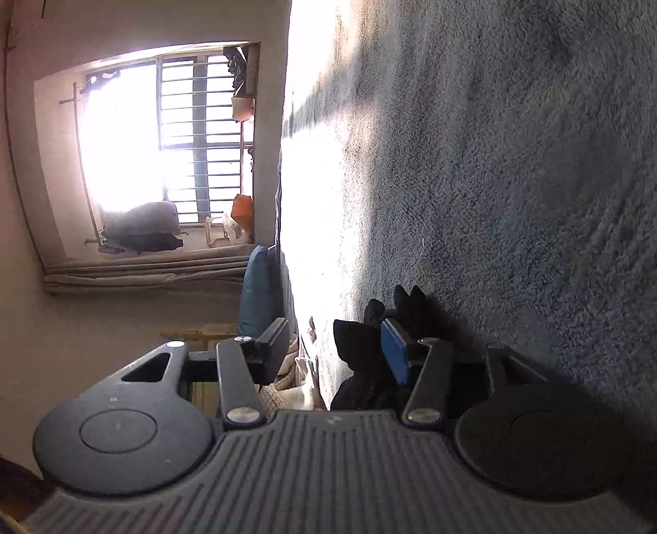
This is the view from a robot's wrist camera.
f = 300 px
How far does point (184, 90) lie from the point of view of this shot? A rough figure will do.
Roughly 2.1 meters

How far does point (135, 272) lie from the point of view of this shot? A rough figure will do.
Roughly 1.9 meters

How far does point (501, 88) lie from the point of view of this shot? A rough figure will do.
Roughly 0.1 meters

